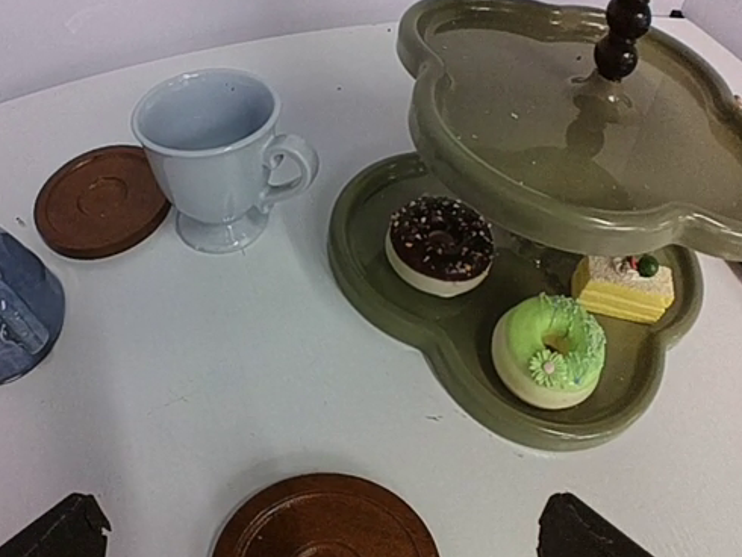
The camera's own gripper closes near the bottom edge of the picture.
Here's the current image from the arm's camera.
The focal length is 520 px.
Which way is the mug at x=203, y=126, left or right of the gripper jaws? left
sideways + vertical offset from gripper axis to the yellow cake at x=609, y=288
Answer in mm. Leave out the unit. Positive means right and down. 182, 51
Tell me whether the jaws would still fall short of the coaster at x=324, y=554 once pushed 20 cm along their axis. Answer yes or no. No
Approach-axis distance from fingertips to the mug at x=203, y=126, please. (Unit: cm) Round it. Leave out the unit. 27
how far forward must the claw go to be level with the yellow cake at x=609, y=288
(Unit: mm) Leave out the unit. 198
